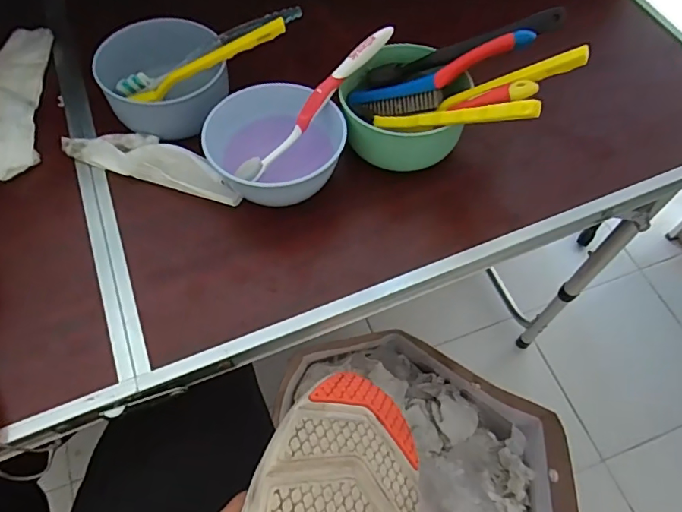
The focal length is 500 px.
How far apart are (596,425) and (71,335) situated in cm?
89.8

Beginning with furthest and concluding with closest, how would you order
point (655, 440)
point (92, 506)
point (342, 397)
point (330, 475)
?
1. point (655, 440)
2. point (92, 506)
3. point (342, 397)
4. point (330, 475)

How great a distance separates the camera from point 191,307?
0.377m

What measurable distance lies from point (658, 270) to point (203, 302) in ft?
3.500

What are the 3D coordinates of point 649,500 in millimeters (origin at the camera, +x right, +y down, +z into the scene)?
(515, 408, 835)

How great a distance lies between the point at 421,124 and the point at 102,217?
27.3 cm

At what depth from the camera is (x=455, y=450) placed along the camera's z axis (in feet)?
2.343

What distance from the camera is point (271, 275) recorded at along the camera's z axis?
393mm

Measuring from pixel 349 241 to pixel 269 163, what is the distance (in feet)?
0.302

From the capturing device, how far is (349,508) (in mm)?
292

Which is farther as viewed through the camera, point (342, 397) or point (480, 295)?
point (480, 295)

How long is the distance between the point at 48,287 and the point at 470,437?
1.947 feet

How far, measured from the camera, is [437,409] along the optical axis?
2.370ft

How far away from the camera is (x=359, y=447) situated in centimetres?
31.9

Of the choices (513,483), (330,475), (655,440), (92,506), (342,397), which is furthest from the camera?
(655,440)

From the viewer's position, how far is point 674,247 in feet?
3.497

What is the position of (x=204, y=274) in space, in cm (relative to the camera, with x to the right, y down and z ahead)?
(-10.7, 1.5, 39.2)

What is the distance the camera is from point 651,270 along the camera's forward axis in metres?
1.100

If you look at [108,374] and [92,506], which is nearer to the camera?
[108,374]

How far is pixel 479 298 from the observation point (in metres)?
1.013

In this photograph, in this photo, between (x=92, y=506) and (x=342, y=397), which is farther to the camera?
(x=92, y=506)

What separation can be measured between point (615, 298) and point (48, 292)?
1000 millimetres

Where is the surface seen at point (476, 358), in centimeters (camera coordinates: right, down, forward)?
(27.6, 20.9, 101.8)
